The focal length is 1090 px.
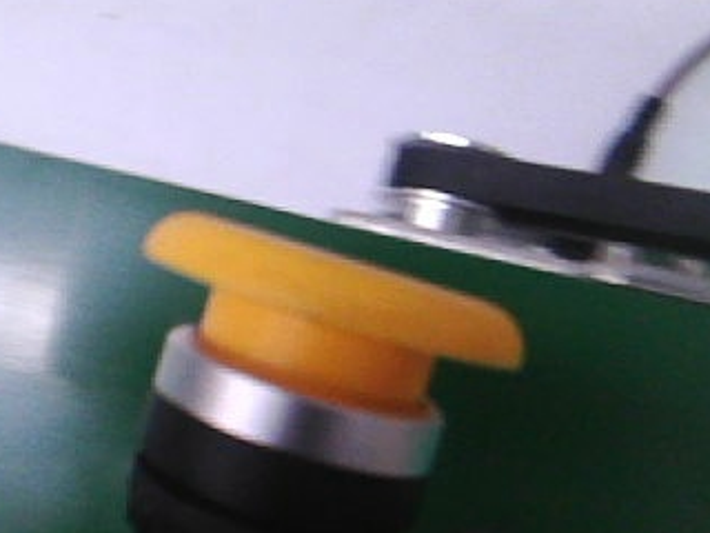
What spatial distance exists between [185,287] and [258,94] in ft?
0.30

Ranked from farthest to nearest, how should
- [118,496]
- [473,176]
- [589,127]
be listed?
[589,127], [473,176], [118,496]

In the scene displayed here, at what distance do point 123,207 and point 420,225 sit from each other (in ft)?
0.20

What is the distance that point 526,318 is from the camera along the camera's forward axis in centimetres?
21.3

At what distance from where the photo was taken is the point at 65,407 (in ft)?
0.65

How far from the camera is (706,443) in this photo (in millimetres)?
217

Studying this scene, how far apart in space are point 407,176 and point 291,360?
141 millimetres

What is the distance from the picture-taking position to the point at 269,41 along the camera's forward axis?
283 mm

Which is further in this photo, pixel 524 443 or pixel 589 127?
pixel 589 127

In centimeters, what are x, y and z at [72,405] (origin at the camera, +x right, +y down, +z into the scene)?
(-5.2, 2.6, 19.7)

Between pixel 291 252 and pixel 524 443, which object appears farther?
pixel 524 443

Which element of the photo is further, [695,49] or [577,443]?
[695,49]

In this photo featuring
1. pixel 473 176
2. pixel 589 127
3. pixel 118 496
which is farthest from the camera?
pixel 589 127

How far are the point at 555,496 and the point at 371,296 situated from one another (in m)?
0.12

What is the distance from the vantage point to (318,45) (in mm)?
286

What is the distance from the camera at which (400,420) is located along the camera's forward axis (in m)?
0.10

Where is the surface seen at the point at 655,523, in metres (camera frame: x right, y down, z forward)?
(0.056, 0.049, 0.214)

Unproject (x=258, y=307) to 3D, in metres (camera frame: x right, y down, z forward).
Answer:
(-0.009, 0.004, 0.102)

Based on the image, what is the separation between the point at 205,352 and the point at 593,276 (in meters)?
0.13

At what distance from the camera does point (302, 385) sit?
100 millimetres

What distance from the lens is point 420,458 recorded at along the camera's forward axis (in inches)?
4.14

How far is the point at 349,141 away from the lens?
0.28m
